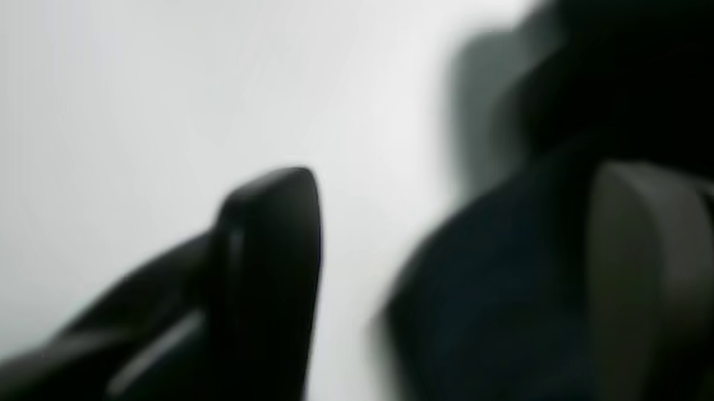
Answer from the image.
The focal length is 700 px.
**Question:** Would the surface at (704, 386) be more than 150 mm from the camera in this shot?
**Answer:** no

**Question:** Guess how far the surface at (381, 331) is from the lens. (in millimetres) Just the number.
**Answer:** 179

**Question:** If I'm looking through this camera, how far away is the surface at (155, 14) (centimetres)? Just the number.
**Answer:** 18.6

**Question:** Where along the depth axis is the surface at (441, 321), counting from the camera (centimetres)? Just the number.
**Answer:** 17.3

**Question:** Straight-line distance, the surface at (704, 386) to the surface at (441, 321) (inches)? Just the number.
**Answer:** 3.8

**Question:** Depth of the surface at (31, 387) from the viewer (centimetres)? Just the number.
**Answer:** 6.8

